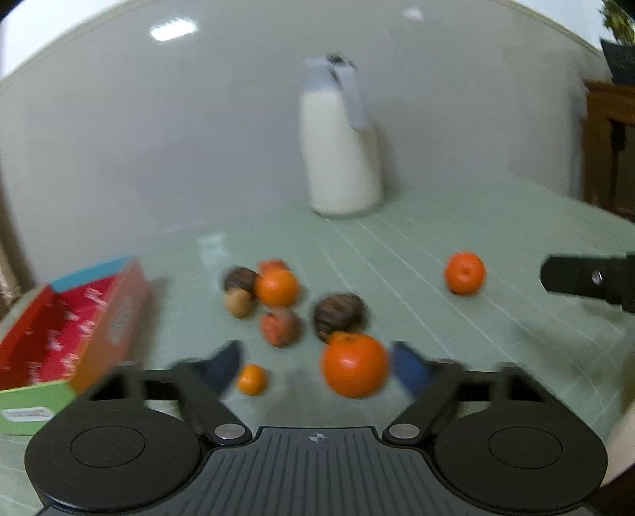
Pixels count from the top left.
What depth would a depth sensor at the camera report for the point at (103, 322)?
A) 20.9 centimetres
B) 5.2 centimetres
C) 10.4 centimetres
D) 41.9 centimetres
A
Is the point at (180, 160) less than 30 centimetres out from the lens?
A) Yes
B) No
B
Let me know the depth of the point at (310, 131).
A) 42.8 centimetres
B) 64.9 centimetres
A
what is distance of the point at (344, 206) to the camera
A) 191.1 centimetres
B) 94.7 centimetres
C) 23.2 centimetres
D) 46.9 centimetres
D
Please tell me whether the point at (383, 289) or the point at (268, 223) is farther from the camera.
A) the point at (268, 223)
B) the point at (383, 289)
A
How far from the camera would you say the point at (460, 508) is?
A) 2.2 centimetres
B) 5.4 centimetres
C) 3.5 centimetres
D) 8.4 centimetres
C
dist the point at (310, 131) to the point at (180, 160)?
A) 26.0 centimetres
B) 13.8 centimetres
A
